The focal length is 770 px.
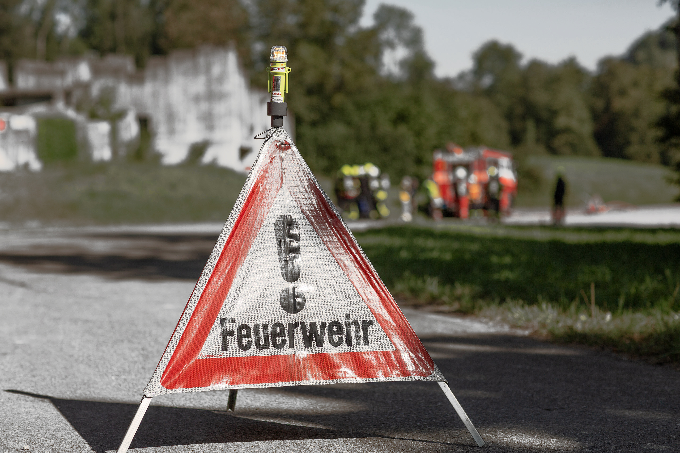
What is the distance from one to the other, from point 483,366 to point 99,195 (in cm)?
2733

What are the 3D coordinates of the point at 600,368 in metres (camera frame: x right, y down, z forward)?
(1.90, 1.04, 5.63)

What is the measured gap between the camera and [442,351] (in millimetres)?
6301

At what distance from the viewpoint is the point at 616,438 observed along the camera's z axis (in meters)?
3.95

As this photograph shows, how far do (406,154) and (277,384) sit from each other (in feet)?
175

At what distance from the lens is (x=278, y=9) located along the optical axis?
59219 mm

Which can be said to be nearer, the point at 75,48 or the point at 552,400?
the point at 552,400

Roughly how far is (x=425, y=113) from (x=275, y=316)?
57017 millimetres

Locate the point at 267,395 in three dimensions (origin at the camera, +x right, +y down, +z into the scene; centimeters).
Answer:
(-47, 109, 499)

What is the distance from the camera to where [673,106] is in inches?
507

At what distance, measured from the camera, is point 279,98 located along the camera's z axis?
13.0 ft

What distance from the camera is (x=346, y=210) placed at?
28359 mm

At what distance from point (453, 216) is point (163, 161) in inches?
809

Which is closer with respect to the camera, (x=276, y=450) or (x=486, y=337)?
(x=276, y=450)

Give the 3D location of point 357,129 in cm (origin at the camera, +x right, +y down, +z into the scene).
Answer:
(132, -726, 5788)

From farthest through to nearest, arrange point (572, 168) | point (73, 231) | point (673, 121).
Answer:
1. point (572, 168)
2. point (73, 231)
3. point (673, 121)

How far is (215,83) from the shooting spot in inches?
1705

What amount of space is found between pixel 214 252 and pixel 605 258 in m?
8.38

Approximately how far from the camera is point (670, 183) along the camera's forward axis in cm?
1294

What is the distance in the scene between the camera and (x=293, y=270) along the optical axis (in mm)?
3846

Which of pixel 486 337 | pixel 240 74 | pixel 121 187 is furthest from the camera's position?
pixel 240 74

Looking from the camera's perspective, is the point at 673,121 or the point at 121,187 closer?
the point at 673,121

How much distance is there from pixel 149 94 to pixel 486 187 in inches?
911
